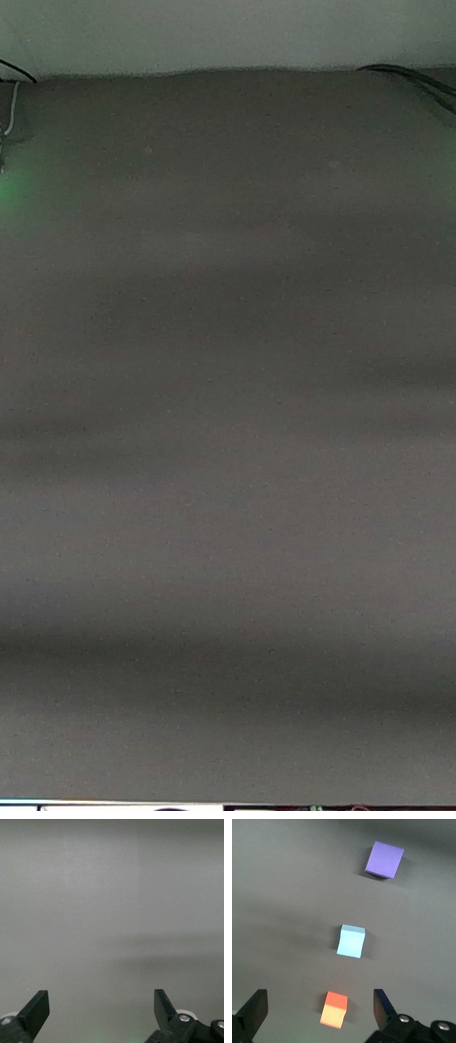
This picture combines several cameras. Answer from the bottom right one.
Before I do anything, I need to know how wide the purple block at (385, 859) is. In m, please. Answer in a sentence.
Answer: In reality, the purple block at (385, 859) is 0.065 meters wide.
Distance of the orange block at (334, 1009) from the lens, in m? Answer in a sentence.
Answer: The orange block at (334, 1009) sits 0.482 meters from the camera.
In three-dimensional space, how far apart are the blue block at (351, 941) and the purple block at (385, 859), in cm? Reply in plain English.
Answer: Straight-line distance, the blue block at (351, 941) to the purple block at (385, 859): 19.6 centimeters.
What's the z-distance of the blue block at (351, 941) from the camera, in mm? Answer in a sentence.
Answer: Relative to the camera, the blue block at (351, 941) sits at a depth of 437 millimeters.
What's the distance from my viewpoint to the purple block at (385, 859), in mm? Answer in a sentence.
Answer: The range from the camera to the purple block at (385, 859) is 382 millimeters.
